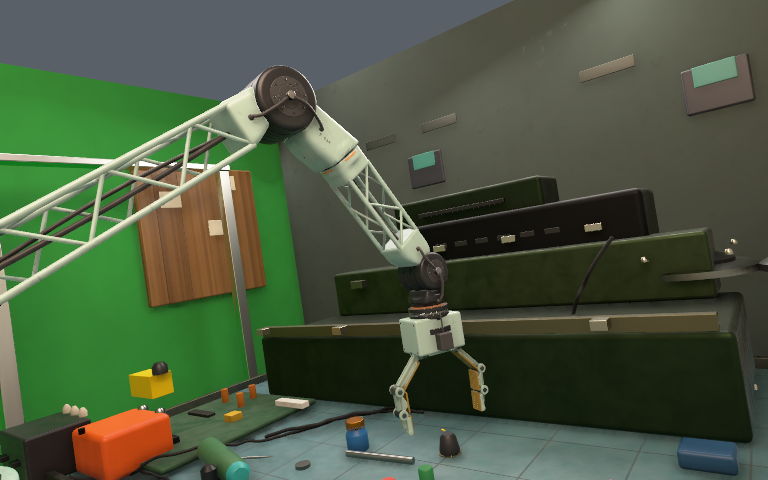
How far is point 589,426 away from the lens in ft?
3.643

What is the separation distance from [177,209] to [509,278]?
193.8 centimetres

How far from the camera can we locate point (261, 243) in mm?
3184

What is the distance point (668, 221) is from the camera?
2002mm

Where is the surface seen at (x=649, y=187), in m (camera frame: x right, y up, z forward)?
(1.106, 0.219, 2.035)

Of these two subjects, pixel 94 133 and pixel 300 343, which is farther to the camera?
pixel 94 133

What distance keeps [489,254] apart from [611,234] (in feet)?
1.344

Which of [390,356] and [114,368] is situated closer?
[390,356]

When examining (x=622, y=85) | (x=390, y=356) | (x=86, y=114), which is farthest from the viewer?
(x=86, y=114)

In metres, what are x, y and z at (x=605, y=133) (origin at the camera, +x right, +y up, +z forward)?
(0.962, 0.463, 2.122)

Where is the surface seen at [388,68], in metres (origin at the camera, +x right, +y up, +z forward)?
(0.026, 0.980, 2.793)

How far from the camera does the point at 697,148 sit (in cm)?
192.3

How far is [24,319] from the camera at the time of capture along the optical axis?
2.132 meters

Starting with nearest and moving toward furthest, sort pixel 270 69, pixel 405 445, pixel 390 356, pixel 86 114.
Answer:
pixel 270 69
pixel 405 445
pixel 390 356
pixel 86 114

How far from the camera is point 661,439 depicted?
3.317 feet

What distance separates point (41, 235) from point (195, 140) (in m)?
2.432

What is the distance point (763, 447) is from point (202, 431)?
1365 millimetres

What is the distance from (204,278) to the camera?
2.789m

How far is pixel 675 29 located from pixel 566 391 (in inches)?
63.37

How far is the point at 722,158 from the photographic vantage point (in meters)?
1.877

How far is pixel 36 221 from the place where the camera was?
2215 millimetres

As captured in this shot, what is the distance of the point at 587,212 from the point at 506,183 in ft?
0.971
